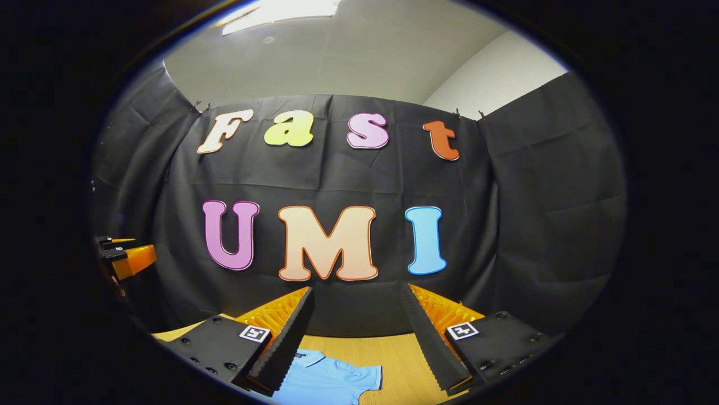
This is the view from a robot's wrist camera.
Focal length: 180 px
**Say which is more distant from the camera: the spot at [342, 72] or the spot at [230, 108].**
spot at [342, 72]

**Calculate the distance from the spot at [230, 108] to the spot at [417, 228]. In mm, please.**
1213

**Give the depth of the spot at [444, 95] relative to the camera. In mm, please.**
1687

